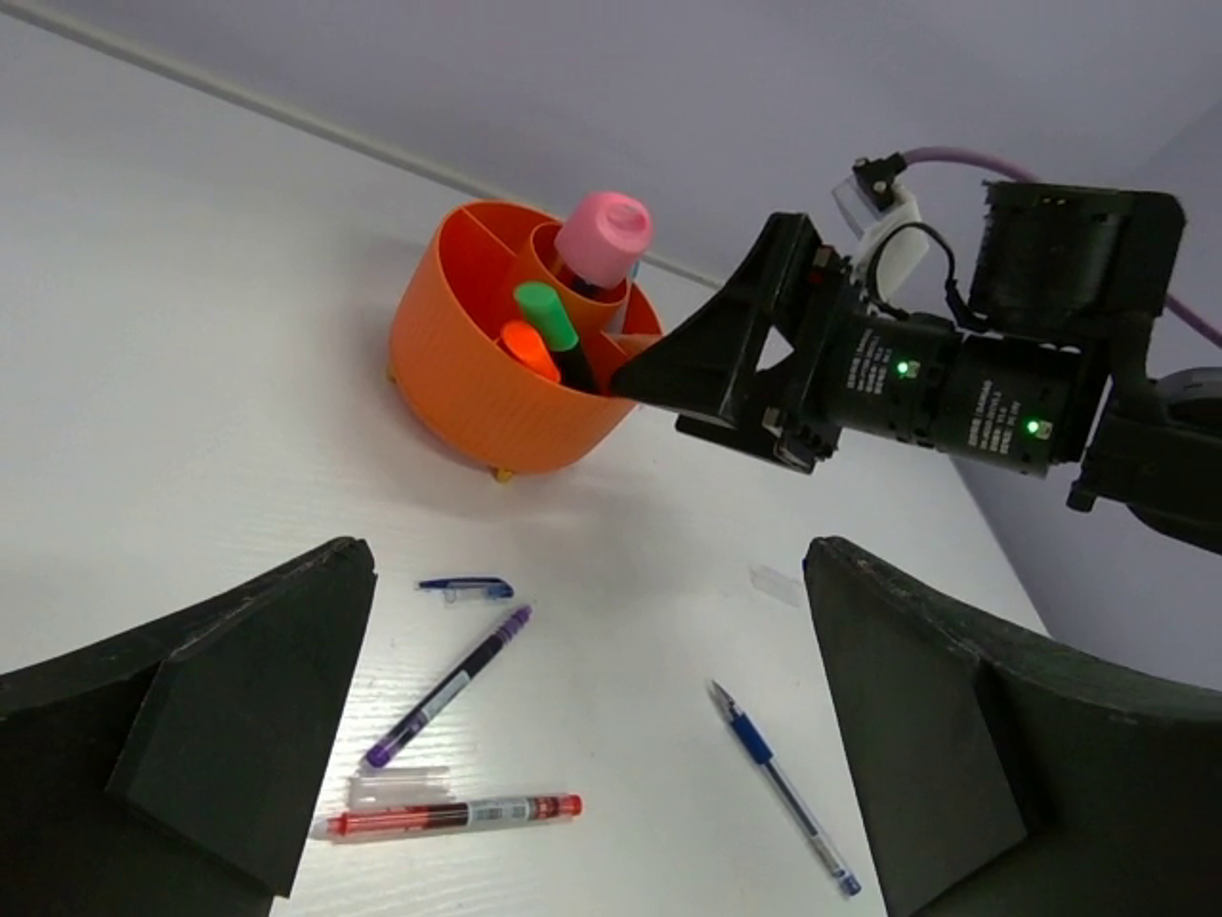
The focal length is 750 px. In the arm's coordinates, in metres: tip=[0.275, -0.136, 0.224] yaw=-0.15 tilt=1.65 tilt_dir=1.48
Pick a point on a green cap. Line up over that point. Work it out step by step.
Green cap: at (541, 304)
Spot straight below the gripper: (295, 851)
Gap right in the image ≈ 0.021 m
Gap up in the image ≈ 0.227 m
Image right, in the arm's axes = (cos(yaw), sin(yaw)) = (cos(-0.15), sin(-0.15)) = (0.989, -0.149)
Image up, in the arm's axes = (-sin(yaw), cos(yaw)) = (0.149, 0.989)
Move = gap right · image right + gap up · image up = 0.021 · (0.989, -0.149) + 0.227 · (0.149, 0.989) = (0.055, 0.221) m
Target = tip + move = (0.275, -0.136) + (0.055, 0.221) = (0.330, 0.085) m
Length of the move = √(0.055² + 0.221²) = 0.228 m
Lined up before moving (within 0.02 m)? 0.228 ≥ 0.02, so no
